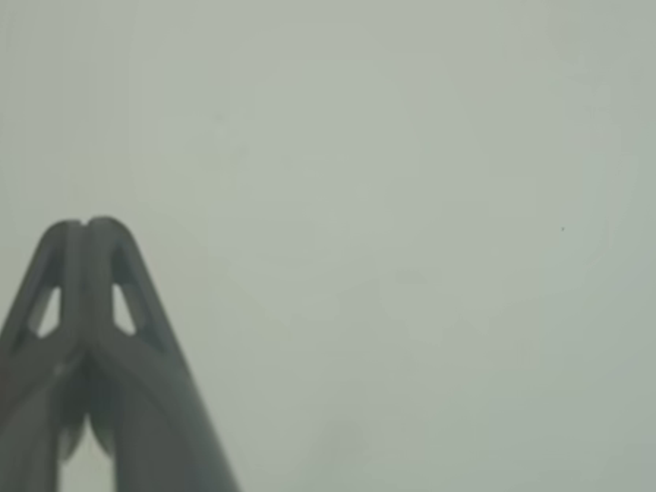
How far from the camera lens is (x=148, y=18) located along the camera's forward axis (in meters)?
0.522

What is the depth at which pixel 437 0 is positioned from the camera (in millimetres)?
571

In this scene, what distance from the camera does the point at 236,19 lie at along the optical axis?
1.772 ft

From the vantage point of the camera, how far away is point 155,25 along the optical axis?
0.526m
